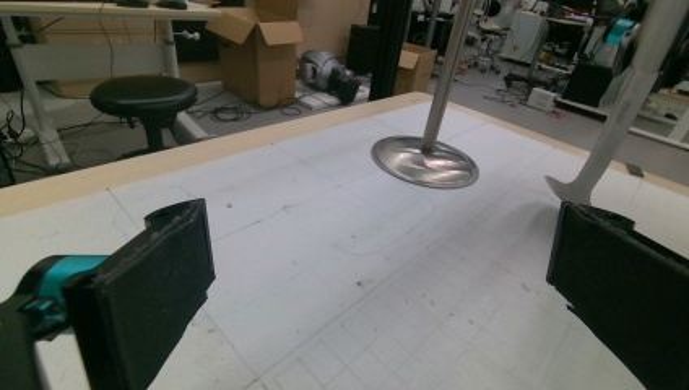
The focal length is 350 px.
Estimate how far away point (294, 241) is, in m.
0.32
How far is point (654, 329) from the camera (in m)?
0.06
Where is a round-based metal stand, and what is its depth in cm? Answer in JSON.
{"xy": [441, 168], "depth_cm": 46.8}
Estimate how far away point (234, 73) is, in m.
2.37
